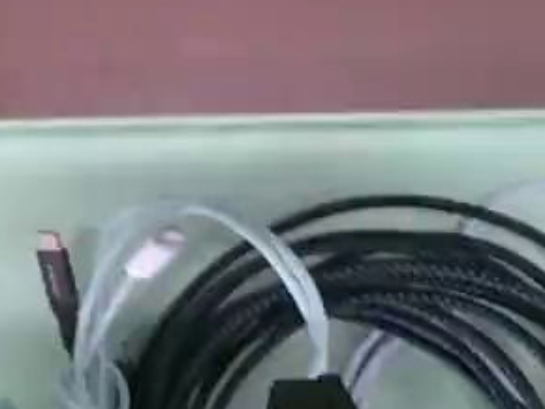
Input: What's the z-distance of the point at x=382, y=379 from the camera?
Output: The distance between the lens and the point at x=382, y=379 is 28.8 centimeters.
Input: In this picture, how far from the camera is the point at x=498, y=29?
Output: In this image, the depth of the point at x=498, y=29 is roughly 28.7 centimeters.
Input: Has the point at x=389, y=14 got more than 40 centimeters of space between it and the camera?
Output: No
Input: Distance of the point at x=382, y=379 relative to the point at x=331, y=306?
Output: In the real scene, the point at x=331, y=306 and the point at x=382, y=379 are separated by 3.9 centimeters, point to point.
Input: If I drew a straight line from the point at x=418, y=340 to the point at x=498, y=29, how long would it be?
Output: The distance from the point at x=418, y=340 to the point at x=498, y=29 is 12.1 centimeters.
